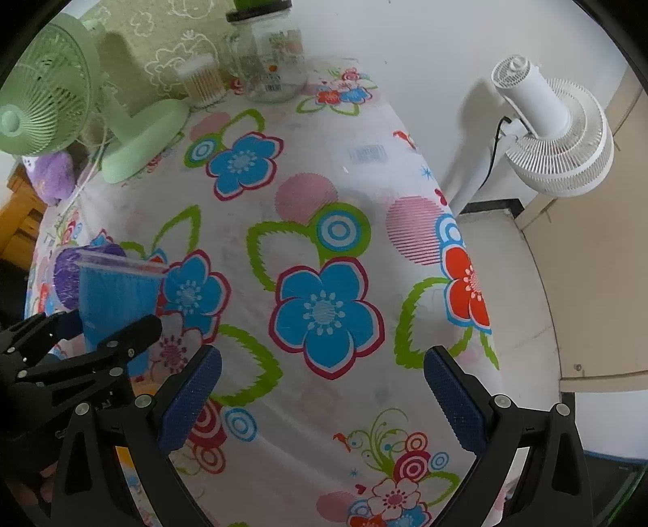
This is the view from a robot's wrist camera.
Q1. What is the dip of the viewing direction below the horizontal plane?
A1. about 69°

